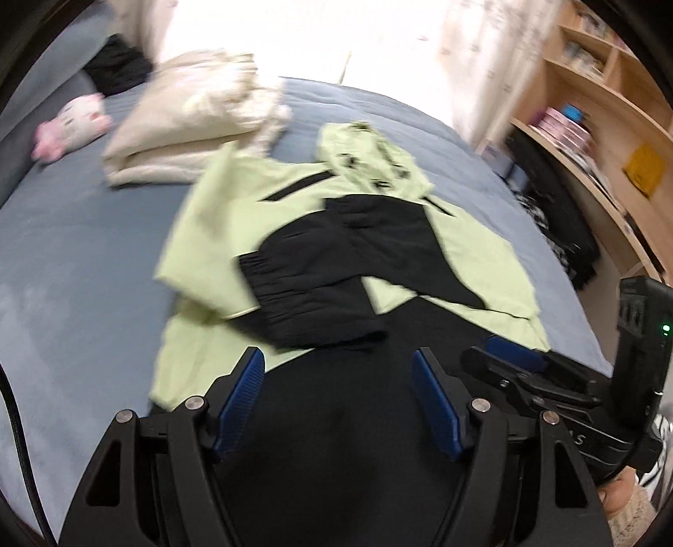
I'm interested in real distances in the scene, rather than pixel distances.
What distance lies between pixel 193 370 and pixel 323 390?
110 millimetres

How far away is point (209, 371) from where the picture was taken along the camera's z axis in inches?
7.30

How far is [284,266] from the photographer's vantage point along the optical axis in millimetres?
254

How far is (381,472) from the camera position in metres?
0.166

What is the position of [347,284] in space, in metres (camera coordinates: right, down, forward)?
(0.010, 0.011, 0.259)

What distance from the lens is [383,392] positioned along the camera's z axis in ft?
0.711

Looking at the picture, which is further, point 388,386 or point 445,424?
point 388,386

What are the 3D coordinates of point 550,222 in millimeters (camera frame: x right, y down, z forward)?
(926, -238, 848)

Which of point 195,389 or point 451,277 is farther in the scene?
point 451,277

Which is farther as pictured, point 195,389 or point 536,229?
point 536,229

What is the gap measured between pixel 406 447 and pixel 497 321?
244mm

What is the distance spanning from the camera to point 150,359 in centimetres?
18.0

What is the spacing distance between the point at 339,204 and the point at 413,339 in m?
0.215

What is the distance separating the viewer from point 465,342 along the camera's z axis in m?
0.286

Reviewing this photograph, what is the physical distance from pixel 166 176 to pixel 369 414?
0.415m

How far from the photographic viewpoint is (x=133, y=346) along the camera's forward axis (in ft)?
0.592

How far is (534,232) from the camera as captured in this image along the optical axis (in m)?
0.617

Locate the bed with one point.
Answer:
(81, 269)
